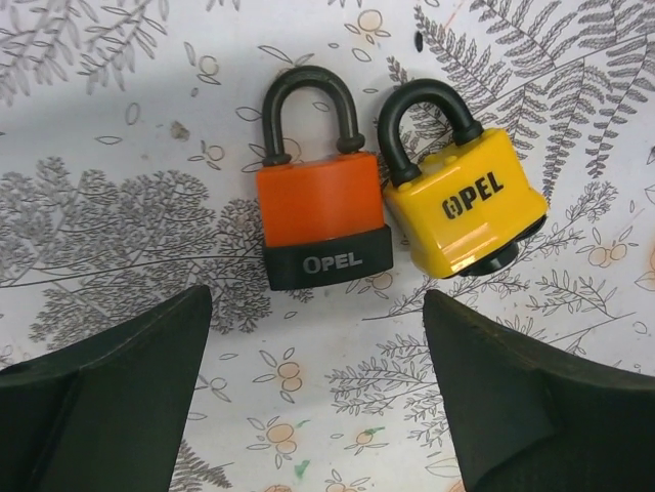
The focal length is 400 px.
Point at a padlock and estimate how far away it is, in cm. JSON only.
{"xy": [325, 231], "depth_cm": 13.4}
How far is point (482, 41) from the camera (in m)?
0.141
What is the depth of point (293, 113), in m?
0.141
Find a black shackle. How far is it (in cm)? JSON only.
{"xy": [308, 76], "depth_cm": 13.0}
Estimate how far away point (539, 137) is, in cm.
15.7
